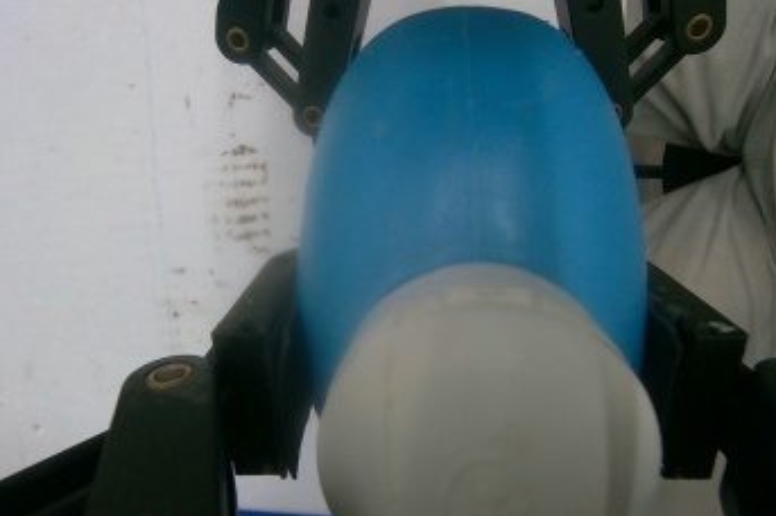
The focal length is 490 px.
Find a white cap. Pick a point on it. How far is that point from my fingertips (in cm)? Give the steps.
Where the fingertips would meet: pixel (449, 297), depth ≈ 11.4 cm
White cap: pixel (489, 437), depth ≈ 5.5 cm
Forward = object depth - fingertip depth = 5.5 - 11.4 = -5.9 cm
Right of the fingertips ≈ 0.0 cm
Down from the fingertips ≈ 1.2 cm
Straight-line distance = sqrt(forward^2 + right^2 + down^2) = sqrt((-5.9)^2 + 0.0^2 + 1.2^2) = 6.0 cm
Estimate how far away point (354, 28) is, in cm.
10.7
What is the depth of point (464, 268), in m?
0.067
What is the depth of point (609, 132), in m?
0.078
